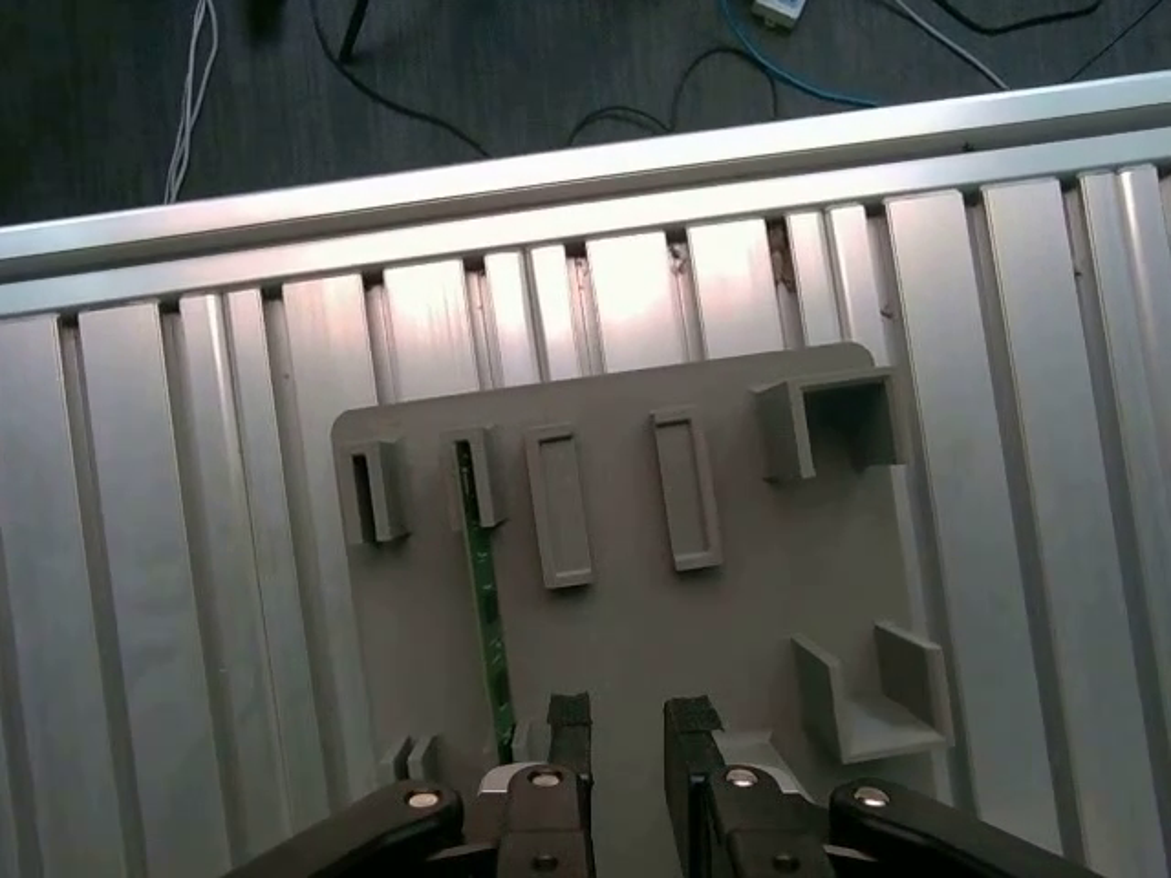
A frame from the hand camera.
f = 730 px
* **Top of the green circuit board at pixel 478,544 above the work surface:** 2.7 cm.
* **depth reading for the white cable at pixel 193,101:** 112.0 cm.
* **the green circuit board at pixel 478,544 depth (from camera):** 25.5 cm.
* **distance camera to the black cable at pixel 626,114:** 112.2 cm.
